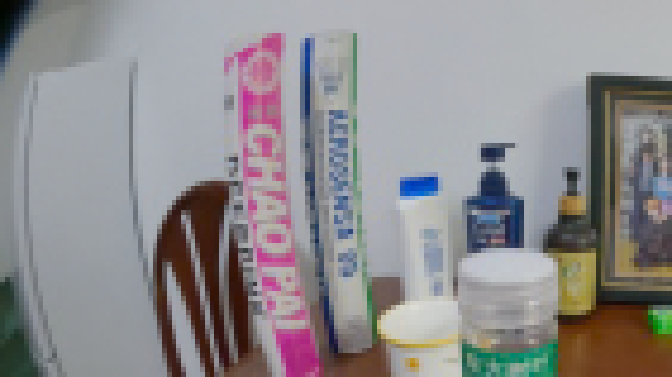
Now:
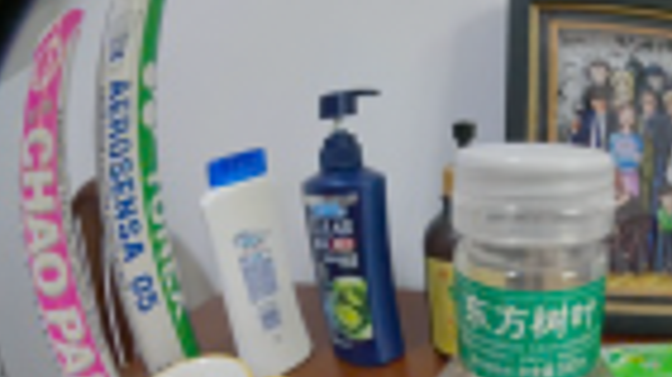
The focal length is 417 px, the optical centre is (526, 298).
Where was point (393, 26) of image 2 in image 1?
[501, 91]
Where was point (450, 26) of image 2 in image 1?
[543, 95]
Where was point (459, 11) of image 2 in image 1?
[550, 85]
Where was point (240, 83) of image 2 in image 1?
[370, 118]
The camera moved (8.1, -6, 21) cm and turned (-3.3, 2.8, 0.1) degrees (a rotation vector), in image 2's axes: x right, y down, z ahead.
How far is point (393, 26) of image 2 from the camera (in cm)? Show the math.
Same point in image 1: (501, 91)
Lens distortion: too large to triangulate
Depth by eye ≈ 37.6 cm
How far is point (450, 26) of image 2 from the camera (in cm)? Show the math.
Same point in image 1: (543, 95)
Lens distortion: too large to triangulate
Depth by eye ≈ 37.6 cm
